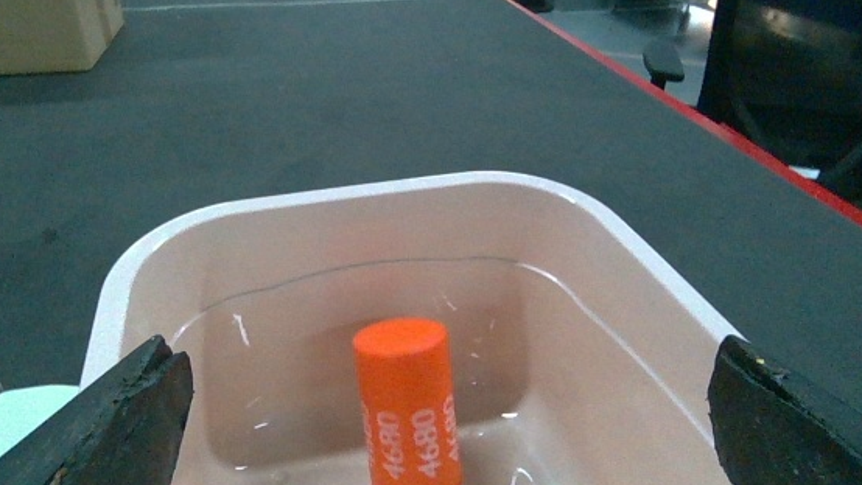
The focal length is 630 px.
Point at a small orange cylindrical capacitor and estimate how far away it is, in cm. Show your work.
Pixel: (409, 414)
Edges: (365, 419), (454, 410)
Size in the image = sqrt((454 - 365)^2 + (419 - 410)^2) = 89 px
Physical size ≈ 4.5 cm
Distance = focal length * physical size / size in the image = 630 * 4.5 / 89 = 31.9 cm
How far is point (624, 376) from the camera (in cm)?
28.6
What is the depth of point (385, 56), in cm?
99.6
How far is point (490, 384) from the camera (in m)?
0.374
